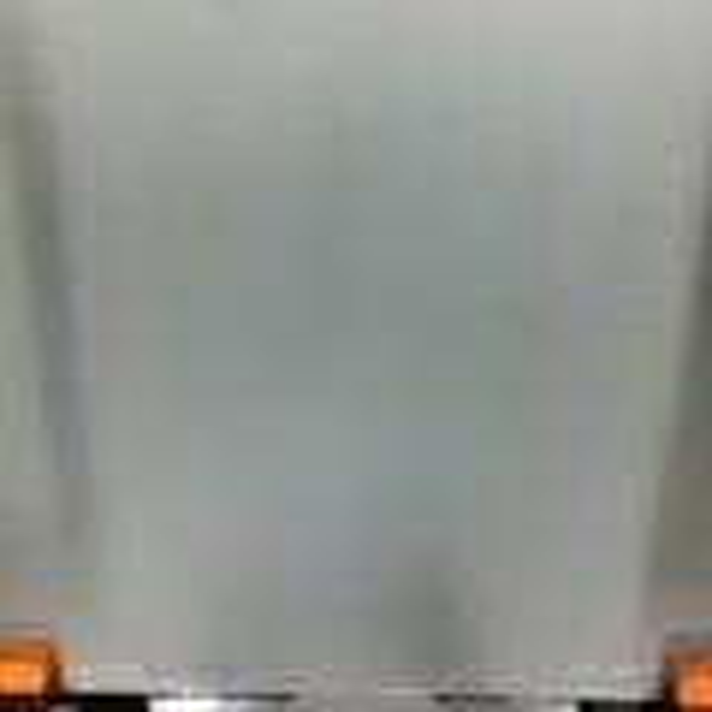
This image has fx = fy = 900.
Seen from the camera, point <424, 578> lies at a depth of 0.375 meters.
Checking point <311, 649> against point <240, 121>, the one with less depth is point <240, 121>.
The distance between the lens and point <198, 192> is 0.311 meters.
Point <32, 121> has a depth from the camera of 0.302 meters.
